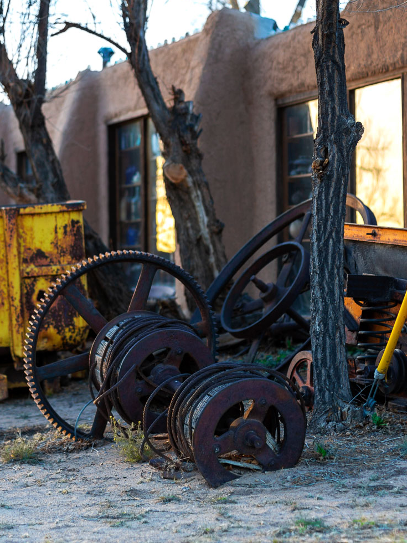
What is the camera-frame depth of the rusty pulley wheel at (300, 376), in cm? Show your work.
Opposite edges: (303, 350), (305, 407)
Actual size across the line of sight ≈ 34.3 cm
Apparent size = √((305 − 303)² + (407 − 350)²) = 57 px
Focal length ≈ 920 px
Distance from the camera = focal length × actual size ÷ apparent size = 920 × 34.3 ÷ 57 = 553.6 cm
